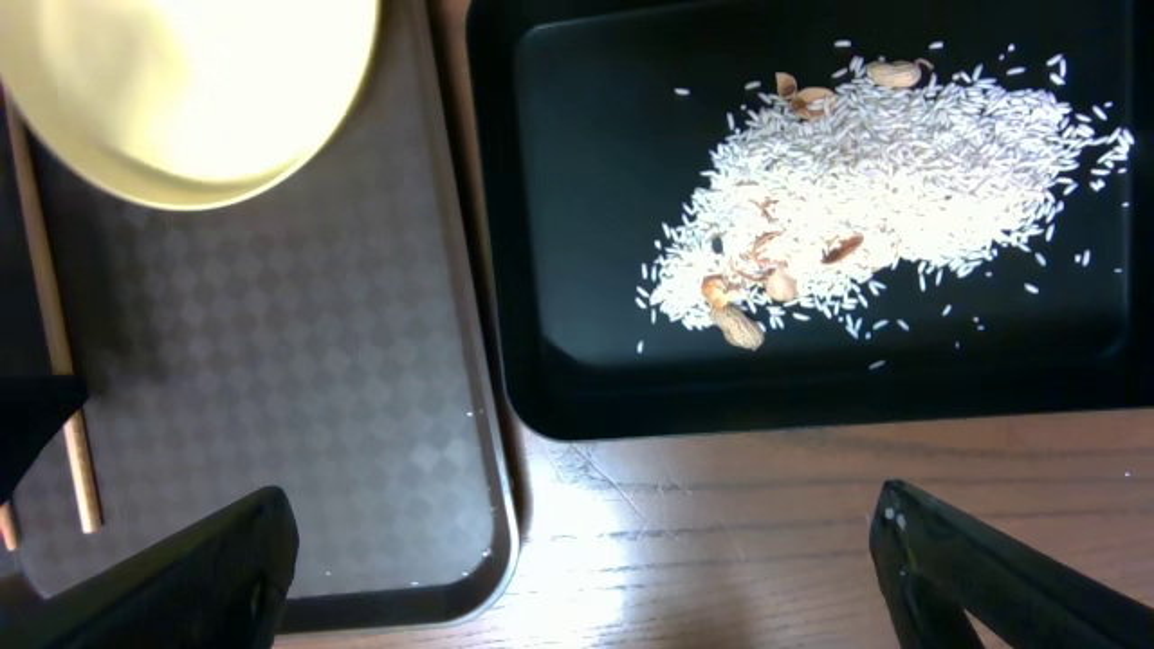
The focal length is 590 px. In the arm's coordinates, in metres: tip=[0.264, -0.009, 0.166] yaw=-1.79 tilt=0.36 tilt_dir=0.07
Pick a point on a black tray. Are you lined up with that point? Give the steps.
Black tray: pixel (599, 143)
Going straight down, the gripper lands at: (613, 364)
Error right in the picture ≈ -0.008 m
Error up in the picture ≈ 0.099 m
Picture right, in the arm's axes = (cos(yaw), sin(yaw)) = (cos(-1.79), sin(-1.79)) = (-0.217, -0.976)
Picture up, in the arm's axes = (-sin(yaw), cos(yaw)) = (0.976, -0.217)
Move = error right × picture right + error up × picture up = -0.008 × (-0.217, -0.976) + 0.099 × (0.976, -0.217) = (0.098, -0.014) m
New position = tip + move = (0.264, -0.009) + (0.098, -0.014) = (0.362, -0.023) m
Length of the move = √(0.098² + (-0.014)²) = 0.099 m
Lined up (within 0.02 m)? 0.099 ≥ 0.02, so no
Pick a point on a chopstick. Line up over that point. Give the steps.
Chopstick: pixel (38, 228)
Going straight down, the gripper lands at: (613, 364)
Error right in the picture ≈ -0.291 m
Error up in the picture ≈ 0.062 m
Picture right, in the arm's axes = (cos(yaw), sin(yaw)) = (cos(-1.79), sin(-1.79)) = (-0.217, -0.976)
Picture up, in the arm's axes = (-sin(yaw), cos(yaw)) = (0.976, -0.217)
Move = error right × picture right + error up × picture up = -0.291 × (-0.217, -0.976) + 0.062 × (0.976, -0.217) = (0.124, 0.271) m
New position = tip + move = (0.264, -0.009) + (0.124, 0.271) = (0.388, 0.262) m
Length of the move = √(0.124² + 0.271²) = 0.298 m
Lined up before the move (within 0.02 m)? 0.298 ≥ 0.02, so no
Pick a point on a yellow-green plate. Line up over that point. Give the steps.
Yellow-green plate: pixel (186, 96)
Going straight down, the gripper lands at: (613, 364)
Error right in the picture ≈ -0.204 m
Error up in the picture ≈ 0.124 m
Picture right, in the arm's axes = (cos(yaw), sin(yaw)) = (cos(-1.79), sin(-1.79)) = (-0.217, -0.976)
Picture up, in the arm's axes = (-sin(yaw), cos(yaw)) = (0.976, -0.217)
Move = error right × picture right + error up × picture up = -0.204 × (-0.217, -0.976) + 0.124 × (0.976, -0.217) = (0.165, 0.172) m
New position = tip + move = (0.264, -0.009) + (0.165, 0.172) = (0.429, 0.163) m
Length of the move = √(0.165² + 0.172²) = 0.238 m
Lined up before the move (within 0.02 m)? 0.238 ≥ 0.02, so no
